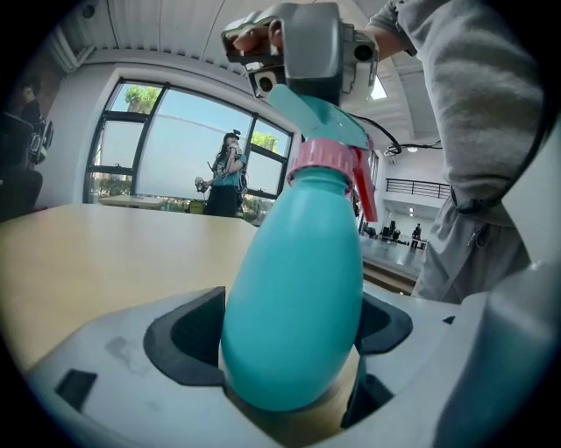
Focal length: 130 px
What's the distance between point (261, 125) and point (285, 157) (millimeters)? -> 845 mm
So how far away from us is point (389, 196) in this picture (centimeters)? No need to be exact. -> 649 cm
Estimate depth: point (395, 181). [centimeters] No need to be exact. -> 612 cm
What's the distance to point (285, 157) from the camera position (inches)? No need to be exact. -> 108 in
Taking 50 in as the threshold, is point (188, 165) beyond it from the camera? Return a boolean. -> True
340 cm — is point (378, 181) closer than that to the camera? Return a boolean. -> False
